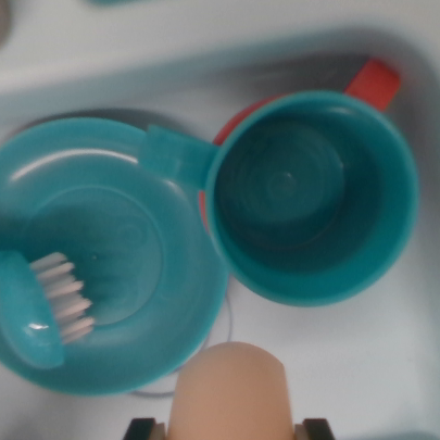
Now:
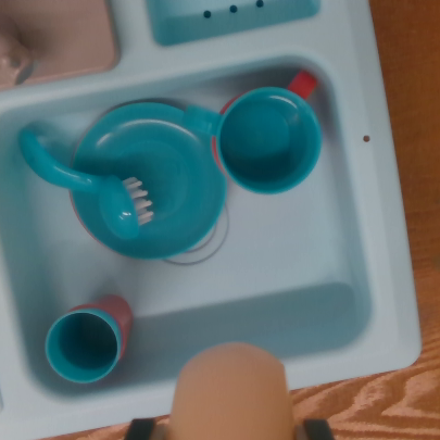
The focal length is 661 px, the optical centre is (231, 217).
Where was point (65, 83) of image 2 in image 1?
out of view
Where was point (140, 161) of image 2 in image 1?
[76, 220]
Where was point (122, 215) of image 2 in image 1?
[30, 328]
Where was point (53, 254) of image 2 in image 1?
out of view
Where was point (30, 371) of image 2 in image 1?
out of view
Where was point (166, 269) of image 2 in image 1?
[124, 406]
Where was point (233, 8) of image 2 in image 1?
out of view
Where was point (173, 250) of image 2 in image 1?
[133, 378]
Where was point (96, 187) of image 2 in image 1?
out of view
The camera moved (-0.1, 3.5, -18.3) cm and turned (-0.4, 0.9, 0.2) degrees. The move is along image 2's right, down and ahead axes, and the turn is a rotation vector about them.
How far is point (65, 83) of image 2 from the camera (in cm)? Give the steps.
Match in image 1: out of view, so can't triangulate
Depth by eye ≈ 35.7 cm
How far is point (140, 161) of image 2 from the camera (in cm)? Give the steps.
Match in image 1: (76, 220)
Lens distortion: small
Corrected for the turn = (76, 220) rotated by (0.4, -0.9, -0.2) degrees = (65, 216)
Parallax in x = 65 − 140 = -75 px
Pixels from centre = 65 − 231 = -166 px
Depth = (focal length × move right − pixels from centre × move ahead) ÷ parallax = (661 × (-0.1) − (-166) × (-18.3)) ÷ (-75) = (-66.1 − 3037.8) ÷ (-75) = -3103.9 ÷ (-75) = 41.4 cm
